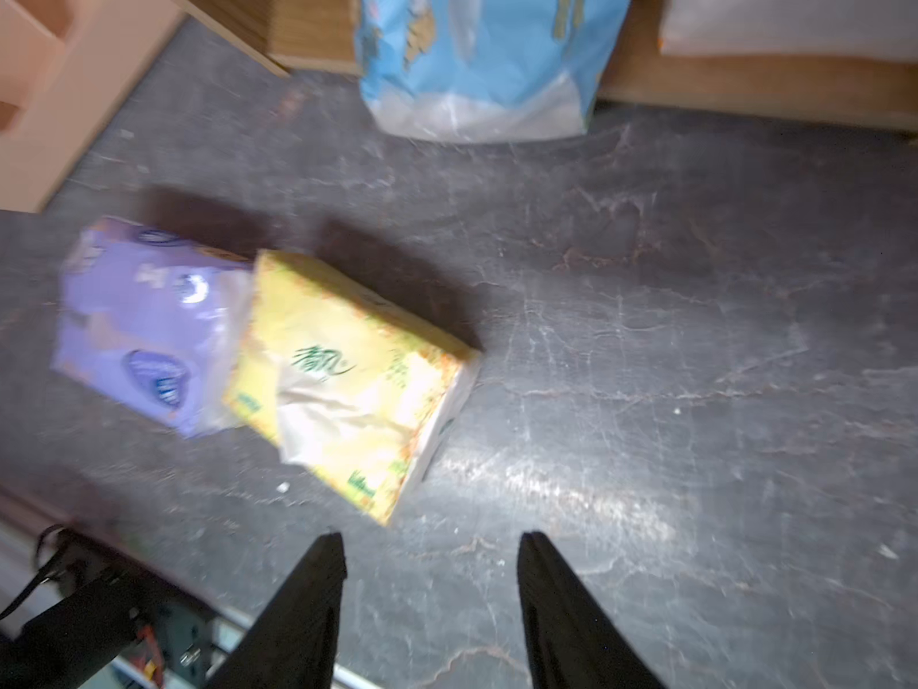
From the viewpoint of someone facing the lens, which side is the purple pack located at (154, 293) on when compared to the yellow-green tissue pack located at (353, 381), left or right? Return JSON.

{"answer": "right"}

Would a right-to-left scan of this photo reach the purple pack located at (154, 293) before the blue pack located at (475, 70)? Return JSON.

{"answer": "no"}

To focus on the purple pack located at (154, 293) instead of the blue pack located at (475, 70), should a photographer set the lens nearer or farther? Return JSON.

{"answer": "farther"}

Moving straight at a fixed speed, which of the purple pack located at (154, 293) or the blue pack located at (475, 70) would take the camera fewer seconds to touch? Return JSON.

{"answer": "the blue pack"}

